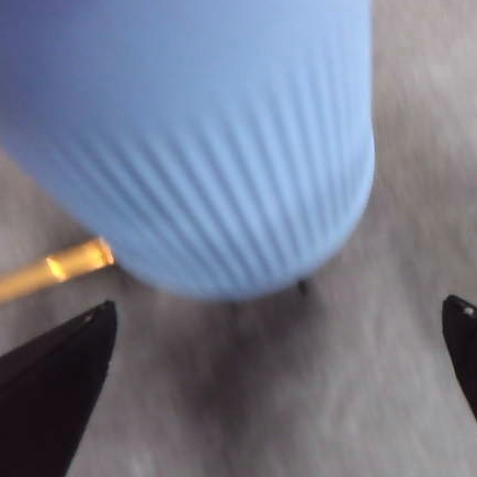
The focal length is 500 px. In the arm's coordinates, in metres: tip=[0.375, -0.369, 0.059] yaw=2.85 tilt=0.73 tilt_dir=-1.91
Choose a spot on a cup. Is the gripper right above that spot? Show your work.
Cup: at (174, 115)
Going straight down, the gripper lands at: (276, 333)
Error right in the image ≈ -0.018 m
Error up in the image ≈ 0.015 m
Image right, in the arm's axes = (cos(yaw), sin(yaw)) = (cos(2.85), sin(2.85)) = (-0.958, 0.287)
Image up, in the arm's axes = (-sin(yaw), cos(yaw)) = (-0.287, -0.958)
Move = error right · image right + error up · image up = -0.018 · (-0.958, 0.287) + 0.015 · (-0.287, -0.958) = (0.013, -0.020) m
Target = tip + move = (0.375, -0.369) + (0.013, -0.020) = (0.388, -0.389) m
Length of the move = √(0.013² + (-0.020)²) = 0.024 m
Lined up (within 0.02 m)? 0.024 ≥ 0.02, so no
